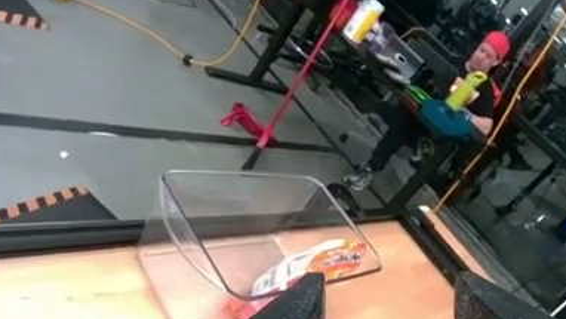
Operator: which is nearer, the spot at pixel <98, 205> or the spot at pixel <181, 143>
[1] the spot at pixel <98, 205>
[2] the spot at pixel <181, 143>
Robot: [1] the spot at pixel <98, 205>
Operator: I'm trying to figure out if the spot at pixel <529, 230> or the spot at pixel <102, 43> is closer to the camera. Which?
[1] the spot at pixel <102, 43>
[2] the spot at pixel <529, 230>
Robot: [1] the spot at pixel <102, 43>
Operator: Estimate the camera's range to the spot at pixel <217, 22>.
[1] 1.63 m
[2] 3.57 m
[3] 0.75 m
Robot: [2] 3.57 m
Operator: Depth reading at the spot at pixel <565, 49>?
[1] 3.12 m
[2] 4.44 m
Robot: [1] 3.12 m
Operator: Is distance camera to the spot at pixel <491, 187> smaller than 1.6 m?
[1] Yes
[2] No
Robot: [2] No
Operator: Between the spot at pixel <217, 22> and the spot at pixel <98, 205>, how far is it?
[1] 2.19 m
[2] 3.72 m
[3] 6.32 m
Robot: [1] 2.19 m
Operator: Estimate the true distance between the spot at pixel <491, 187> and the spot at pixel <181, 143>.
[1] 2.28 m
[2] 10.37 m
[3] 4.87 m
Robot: [1] 2.28 m
